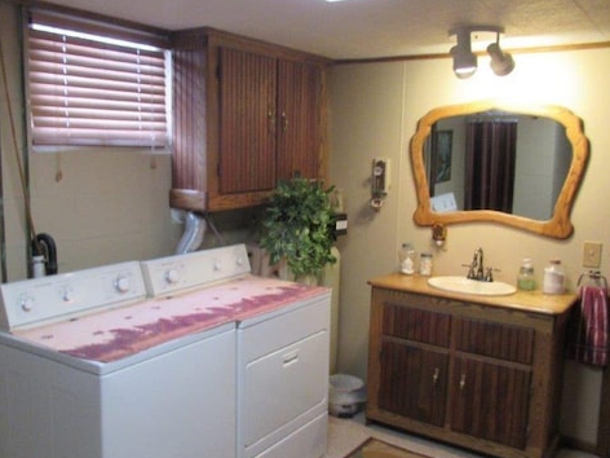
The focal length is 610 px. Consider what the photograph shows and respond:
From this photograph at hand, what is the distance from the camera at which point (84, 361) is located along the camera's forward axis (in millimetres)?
2017

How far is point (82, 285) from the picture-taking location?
2530 mm

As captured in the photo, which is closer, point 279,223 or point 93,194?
point 93,194

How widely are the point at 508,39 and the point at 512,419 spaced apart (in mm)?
1922

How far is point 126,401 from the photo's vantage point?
2073 mm

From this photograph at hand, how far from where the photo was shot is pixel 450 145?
145 inches

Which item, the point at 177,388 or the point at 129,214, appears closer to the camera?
the point at 177,388

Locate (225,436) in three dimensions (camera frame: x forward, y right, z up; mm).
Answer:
(2552, -336, -876)

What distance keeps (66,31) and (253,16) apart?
815mm

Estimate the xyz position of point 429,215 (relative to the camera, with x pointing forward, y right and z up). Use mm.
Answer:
(3753, 759, 82)

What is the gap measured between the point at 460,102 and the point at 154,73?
1742 millimetres

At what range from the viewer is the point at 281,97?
350 centimetres

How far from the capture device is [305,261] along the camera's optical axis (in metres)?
3.37

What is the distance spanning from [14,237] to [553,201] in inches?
107

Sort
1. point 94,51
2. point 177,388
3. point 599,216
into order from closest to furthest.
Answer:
1. point 177,388
2. point 94,51
3. point 599,216

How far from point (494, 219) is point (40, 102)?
247 cm

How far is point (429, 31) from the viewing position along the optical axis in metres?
2.94

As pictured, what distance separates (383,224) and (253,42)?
143 cm

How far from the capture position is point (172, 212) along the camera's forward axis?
125 inches

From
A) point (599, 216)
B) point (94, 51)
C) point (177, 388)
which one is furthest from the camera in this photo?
point (599, 216)

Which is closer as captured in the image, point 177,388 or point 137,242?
point 177,388

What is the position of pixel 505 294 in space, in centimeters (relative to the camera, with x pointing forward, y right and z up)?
(331, 108, -35)

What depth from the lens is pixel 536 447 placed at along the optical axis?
3093 millimetres
